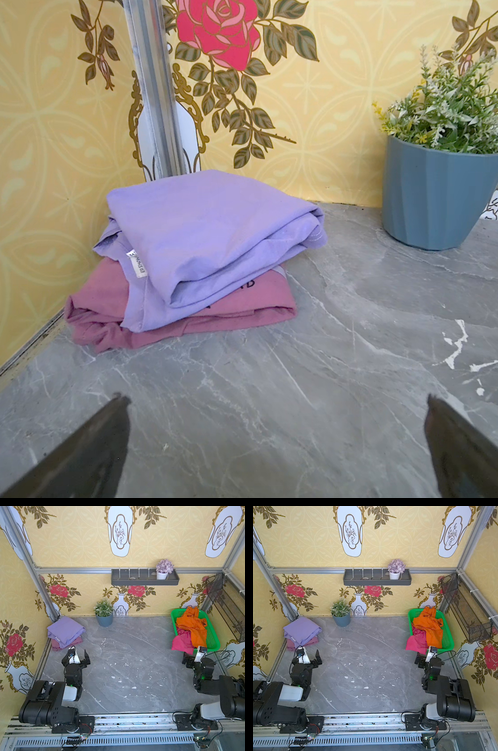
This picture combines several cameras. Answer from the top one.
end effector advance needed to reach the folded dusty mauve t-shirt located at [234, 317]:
16 centimetres.
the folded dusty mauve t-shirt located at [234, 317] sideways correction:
Left 4 centimetres.
